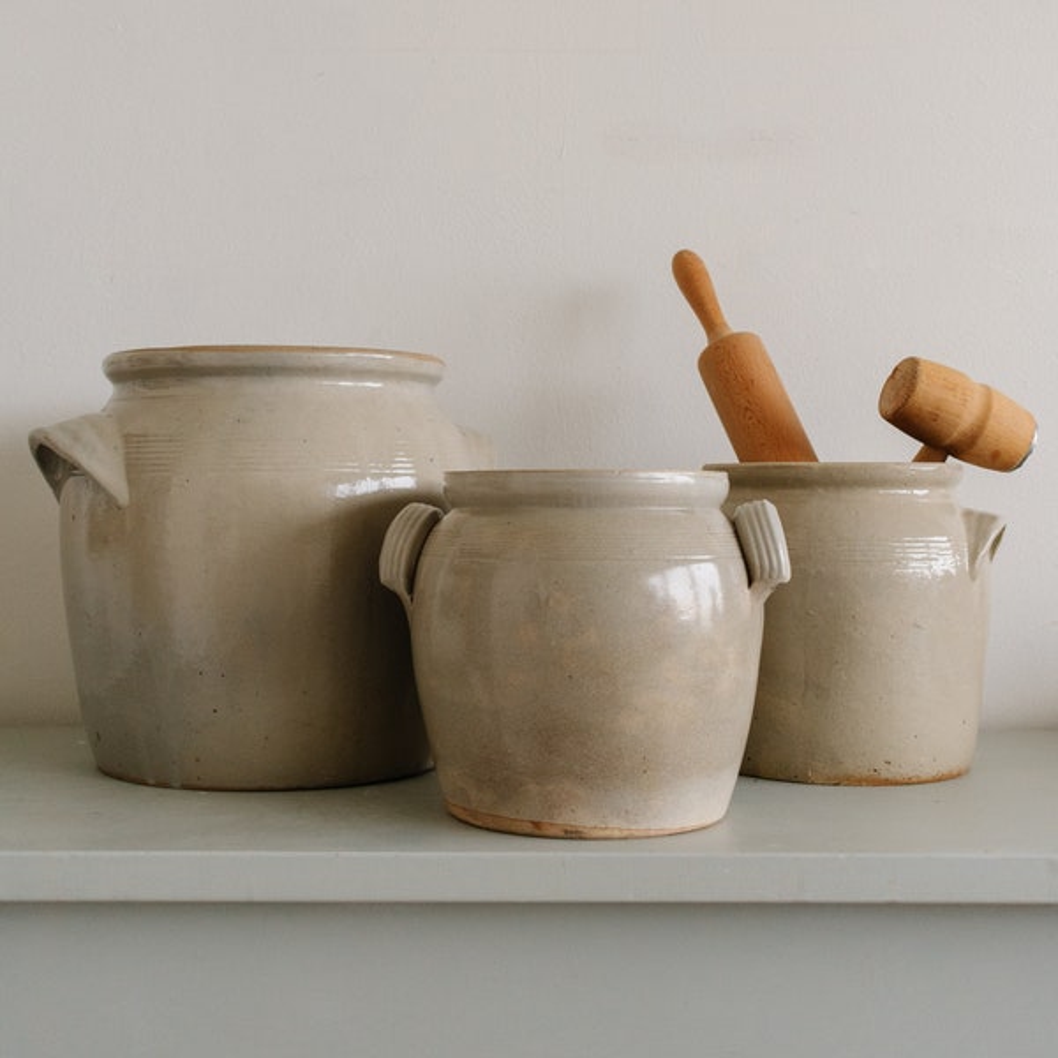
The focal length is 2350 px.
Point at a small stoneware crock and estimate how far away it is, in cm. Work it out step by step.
Location: (586, 644)
Edge pixels: (512, 471), (663, 831)
Span in pixels = √((663 - 512)² + (831 - 471)²) = 390 px
Actual span ≈ 24.1 cm
Distance from the camera = focal length · actual span / span in pixels = 2350 · 24.1 / 390 = 145.2 cm
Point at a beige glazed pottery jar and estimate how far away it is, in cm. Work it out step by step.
Location: (245, 561)
Edge pixels: (224, 787), (267, 350)
Span in pixels = √((267 - 224)² + (787 - 350)²) = 439 px
Actual span ≈ 29.7 cm
Distance from the camera = focal length · actual span / span in pixels = 2350 · 29.7 / 439 = 159.0 cm
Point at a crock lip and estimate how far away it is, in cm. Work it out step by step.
Location: (265, 362)
Edge pixels: (103, 362), (441, 362)
Span in pixels = 441 - 103 = 338 px
Actual span ≈ 23.0 cm
Distance from the camera = focal length · actual span / span in pixels = 2350 · 23.0 / 338 = 159.9 cm
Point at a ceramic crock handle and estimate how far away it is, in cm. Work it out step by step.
Location: (406, 547)
Edge pixels: (394, 591), (420, 503)
Span in pixels = √((420 - 394)² + (591 - 503)²) = 92 px
Actual span ≈ 6.0 cm
Distance from the camera = focal length · actual span / span in pixels = 2350 · 6.0 / 92 = 153.3 cm
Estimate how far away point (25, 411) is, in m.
1.861
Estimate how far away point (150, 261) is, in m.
1.859
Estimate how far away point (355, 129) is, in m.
1.863
